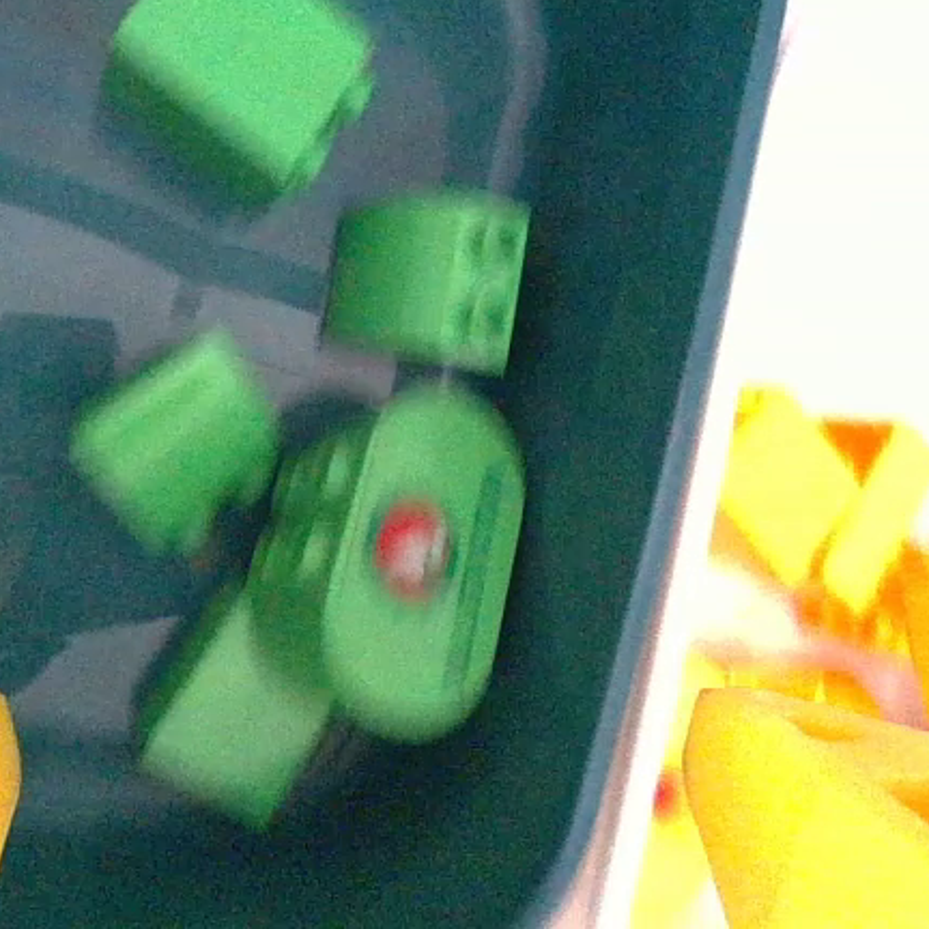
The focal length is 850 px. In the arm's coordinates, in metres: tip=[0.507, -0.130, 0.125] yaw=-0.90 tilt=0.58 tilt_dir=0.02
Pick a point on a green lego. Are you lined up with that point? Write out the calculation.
Green lego: at (241, 59)
Where the gripper would land: (179, 577)
Error right in the picture ~ 0.005 m
Error up in the picture ~ 0.100 m
Picture right, in the arm's axes = (cos(yaw), sin(yaw)) = (cos(-0.90), sin(-0.90)) = (0.622, -0.783)
Picture up, in the arm's axes = (-sin(yaw), cos(yaw)) = (0.783, 0.622)
Move = error right * picture right + error up * picture up = 0.005 * (0.622, -0.783) + 0.100 * (0.783, 0.622) = (0.081, 0.058) m
Goal = tip + move = (0.507, -0.130) + (0.081, 0.058) = (0.588, -0.072) m
Length of the move = sqrt(0.081**2 + 0.058**2) = 0.100 m
Lined up (within 0.02 m)? 0.100 >= 0.02, so no
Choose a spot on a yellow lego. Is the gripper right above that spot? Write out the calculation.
Yellow lego: at (788, 482)
Where the gripper would land: (179, 577)
Error right in the picture ~ 0.137 m
Error up in the picture ~ 0.019 m
Picture right, in the arm's axes = (cos(yaw), sin(yaw)) = (cos(-0.90), sin(-0.90)) = (0.622, -0.783)
Picture up, in the arm's axes = (-sin(yaw), cos(yaw)) = (0.783, 0.622)
Move = error right * picture right + error up * picture up = 0.137 * (0.622, -0.783) + 0.019 * (0.783, 0.622) = (0.100, -0.095) m
Goal = tip + move = (0.507, -0.130) + (0.100, -0.095) = (0.607, -0.225) m
Length of the move = sqrt(0.100**2 + (-0.095)**2) = 0.138 m
Lined up (within 0.02 m)? 0.138 >= 0.02, so no
